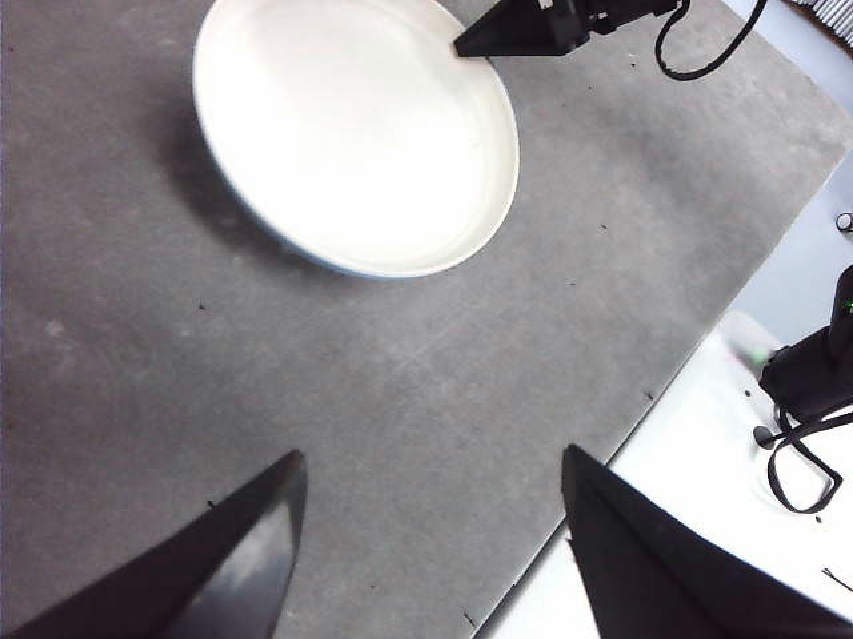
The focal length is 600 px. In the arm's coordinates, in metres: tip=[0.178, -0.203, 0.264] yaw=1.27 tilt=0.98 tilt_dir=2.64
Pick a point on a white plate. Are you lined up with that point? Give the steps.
White plate: at (368, 143)
Where the gripper would land if lowered straight down: (306, 628)
Offset right in the picture ≈ 0.000 m
Offset up in the picture ≈ 0.294 m
Picture right, in the arm's axes = (cos(yaw), sin(yaw)) = (cos(1.27), sin(1.27)) = (0.296, 0.955)
Picture up, in the arm's axes = (-sin(yaw), cos(yaw)) = (-0.955, 0.296)
Move = offset right × picture right + offset up × picture up = 0.000 × (0.296, 0.955) + 0.294 × (-0.955, 0.296) = (-0.281, 0.087) m
Goal = tip + move = (0.178, -0.203) + (-0.281, 0.087) = (-0.103, -0.116) m
Length of the move = √((-0.281)² + 0.087²) = 0.294 m
Lined up (within 0.02 m)? 0.294 ≥ 0.02, so no
